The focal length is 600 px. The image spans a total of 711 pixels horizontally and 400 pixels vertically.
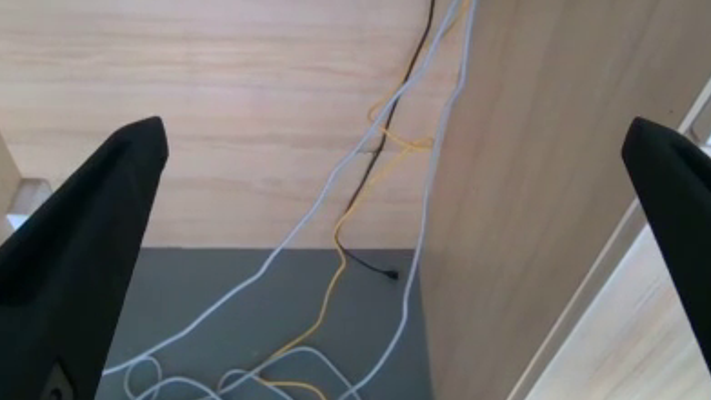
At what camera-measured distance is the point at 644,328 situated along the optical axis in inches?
21.06

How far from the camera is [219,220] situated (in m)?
1.181

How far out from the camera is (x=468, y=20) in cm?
77.4

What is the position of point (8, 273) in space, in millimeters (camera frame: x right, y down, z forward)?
(-49, 10, 86)

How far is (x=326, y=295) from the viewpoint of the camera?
3.882ft

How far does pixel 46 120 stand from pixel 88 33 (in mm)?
207

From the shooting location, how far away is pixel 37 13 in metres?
0.826

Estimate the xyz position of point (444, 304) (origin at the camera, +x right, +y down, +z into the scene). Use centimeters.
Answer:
(14.3, 17.2, 100.1)

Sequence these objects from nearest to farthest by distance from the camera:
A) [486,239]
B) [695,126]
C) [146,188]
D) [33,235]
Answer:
[33,235], [146,188], [695,126], [486,239]

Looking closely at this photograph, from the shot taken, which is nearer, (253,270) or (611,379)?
(611,379)

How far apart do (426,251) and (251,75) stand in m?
0.473

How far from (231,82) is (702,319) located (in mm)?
882

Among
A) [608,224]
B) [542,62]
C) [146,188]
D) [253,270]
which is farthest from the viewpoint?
[253,270]

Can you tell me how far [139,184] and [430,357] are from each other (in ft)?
3.458

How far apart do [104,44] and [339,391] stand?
27.40 inches

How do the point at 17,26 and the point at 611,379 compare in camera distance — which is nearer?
the point at 611,379

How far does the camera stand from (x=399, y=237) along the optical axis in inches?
47.95

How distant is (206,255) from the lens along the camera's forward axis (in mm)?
1215

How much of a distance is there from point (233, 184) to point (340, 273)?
0.919ft

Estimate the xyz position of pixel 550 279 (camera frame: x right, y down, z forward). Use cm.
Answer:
(18.4, 7.6, 58.3)

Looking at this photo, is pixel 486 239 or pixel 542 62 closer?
pixel 542 62

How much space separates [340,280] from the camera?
1.198m

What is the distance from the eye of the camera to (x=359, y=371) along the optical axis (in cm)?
111.2
